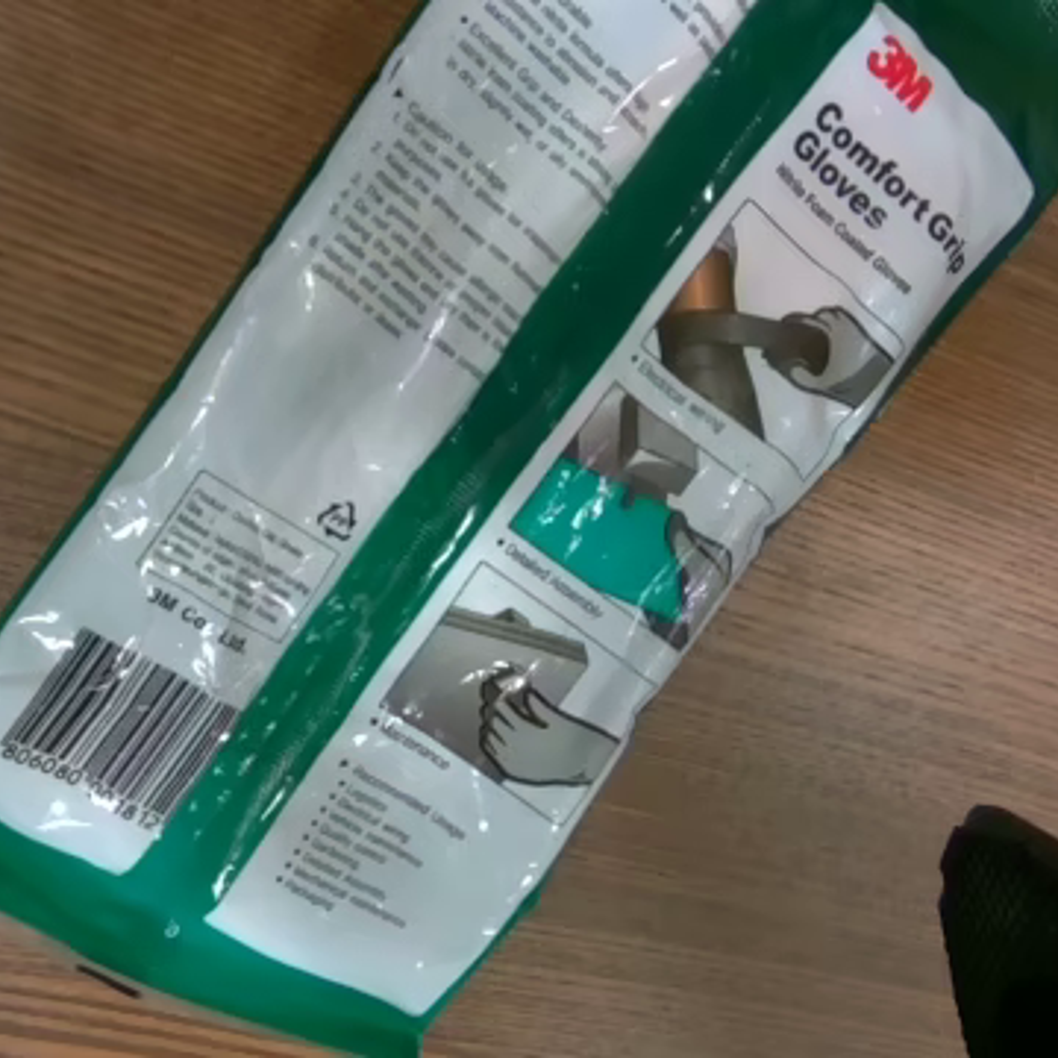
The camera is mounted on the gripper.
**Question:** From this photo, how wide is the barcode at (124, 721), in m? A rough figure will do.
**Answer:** 0.04 m

